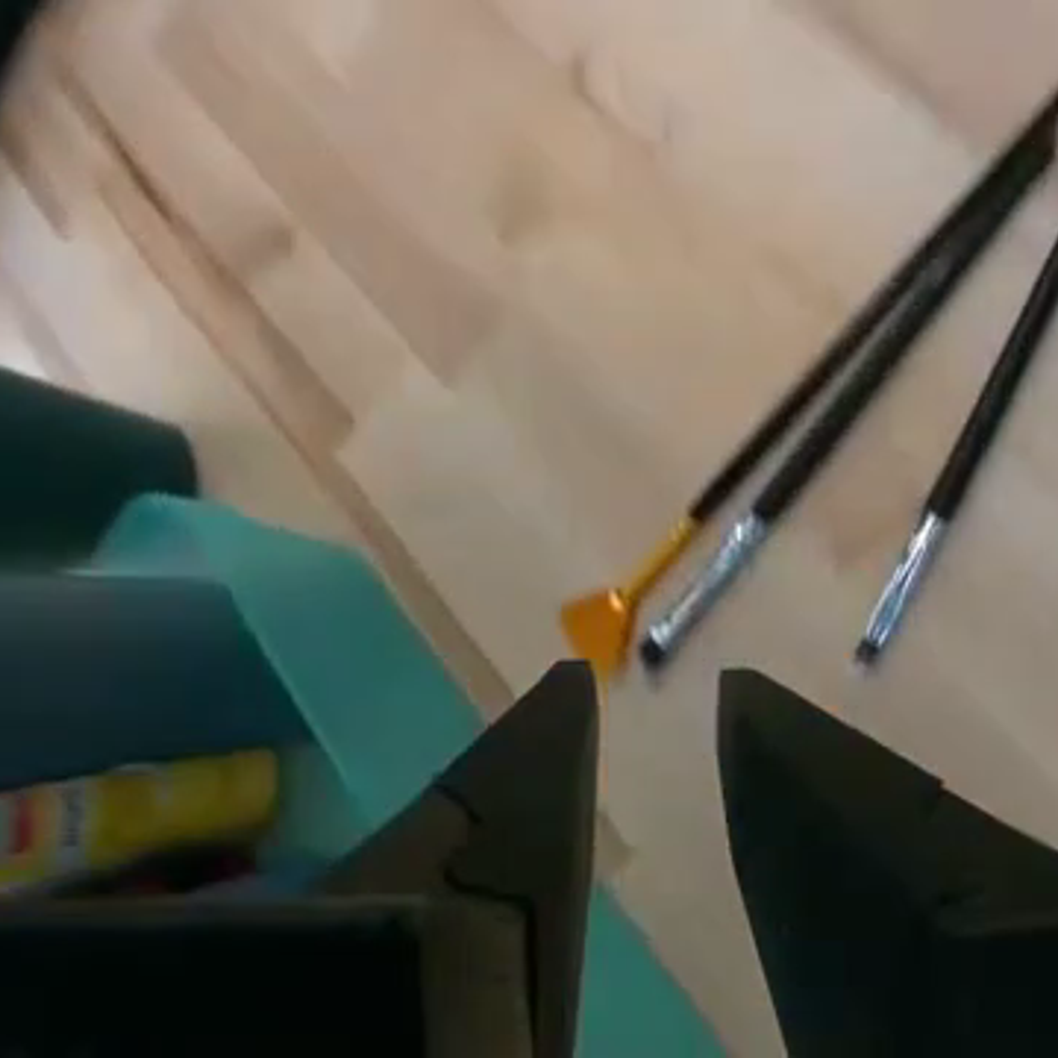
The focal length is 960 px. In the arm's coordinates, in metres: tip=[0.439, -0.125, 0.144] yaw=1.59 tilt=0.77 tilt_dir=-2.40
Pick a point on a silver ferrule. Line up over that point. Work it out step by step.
Silver ferrule: at (747, 533)
Where the gripper would land: (924, 716)
Offset right in the picture ≈ -0.037 m
Offset up in the picture ≈ 0.045 m
Picture right, in the arm's axes = (cos(yaw), sin(yaw)) = (cos(1.59), sin(1.59)) = (-0.019, 1.000)
Picture up, in the arm's axes = (-sin(yaw), cos(yaw)) = (-1.000, -0.019)
Move = offset right · picture right + offset up · picture up = -0.037 · (-0.019, 1.000) + 0.045 · (-1.000, -0.019) = (-0.044, -0.038) m
New position = tip + move = (0.439, -0.125) + (-0.044, -0.038) = (0.395, -0.163) m
Length of the move = √((-0.044)² + (-0.038)²) = 0.058 m
Lined up before moving (within 0.02 m)? 0.058 ≥ 0.02, so no
